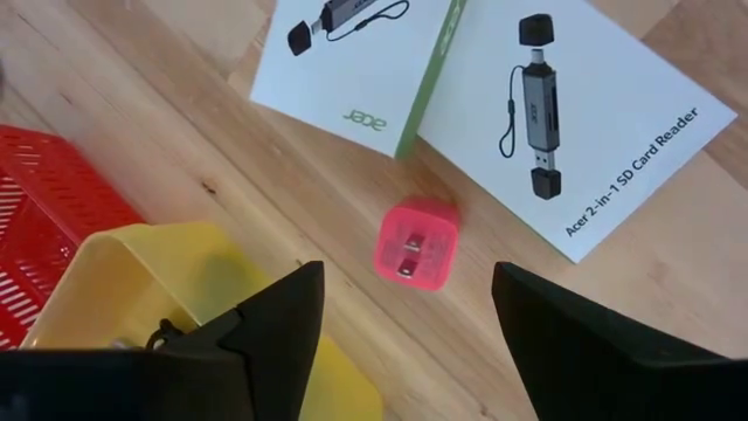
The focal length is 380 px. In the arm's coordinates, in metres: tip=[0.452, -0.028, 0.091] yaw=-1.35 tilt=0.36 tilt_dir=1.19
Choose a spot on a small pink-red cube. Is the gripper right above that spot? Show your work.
Small pink-red cube: at (415, 243)
Going straight down, the gripper lands at: (439, 240)
Gap right in the image ≈ -0.011 m
Gap up in the image ≈ -0.002 m
Image right, in the arm's axes = (cos(yaw), sin(yaw)) = (cos(-1.35), sin(-1.35)) = (0.219, -0.976)
Image up, in the arm's axes = (-sin(yaw), cos(yaw)) = (0.976, 0.219)
Move = gap right × image right + gap up × image up = -0.011 × (0.219, -0.976) + (-0.002) × (0.976, 0.219) = (-0.004, 0.010) m
Target = tip + move = (0.452, -0.028) + (-0.004, 0.010) = (0.448, -0.018) m
Distance to move = √((-0.004)² + 0.010²) = 0.011 m
Lined up (within 0.02 m)? 0.011 < 0.02, so yes
